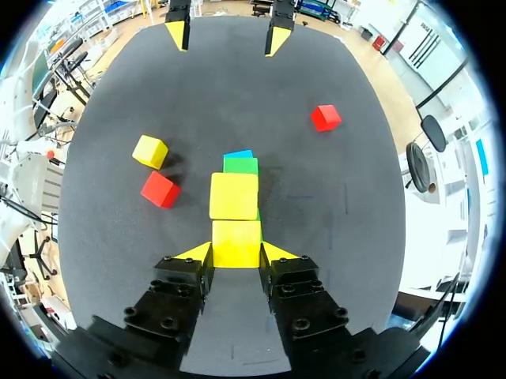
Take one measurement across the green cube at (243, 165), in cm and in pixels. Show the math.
Real span: about 2.9 cm
Endpoints: (224, 165), (258, 166)
Span in pixels = sqrt((258 - 224)^2 + (166 - 165)^2) = 34 px
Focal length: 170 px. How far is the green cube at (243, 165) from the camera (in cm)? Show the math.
Depth = focal length * real span / span in pixels = 170 * 2.9 / 34 = 14.5 cm
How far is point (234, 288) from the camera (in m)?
0.171
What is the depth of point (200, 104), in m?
0.222
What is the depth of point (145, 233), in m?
0.177
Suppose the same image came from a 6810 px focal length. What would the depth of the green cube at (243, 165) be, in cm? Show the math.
Depth = focal length * real span / span in pixels = 6810 * 2.9 / 34 = 580.9 cm
